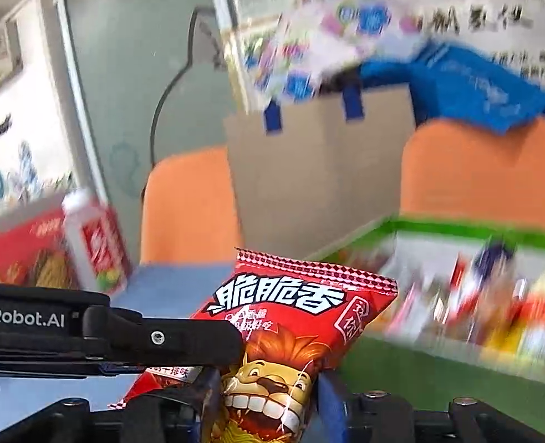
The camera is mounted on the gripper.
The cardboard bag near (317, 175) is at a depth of 825 mm.
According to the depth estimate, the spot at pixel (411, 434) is 70 mm from the camera.
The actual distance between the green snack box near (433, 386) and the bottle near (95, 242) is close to 463 mm.
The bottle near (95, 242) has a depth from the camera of 519 mm.
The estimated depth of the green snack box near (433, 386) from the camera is 195 mm.
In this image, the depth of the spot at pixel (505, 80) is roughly 707 mm.
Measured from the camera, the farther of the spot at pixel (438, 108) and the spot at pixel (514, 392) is the spot at pixel (438, 108).
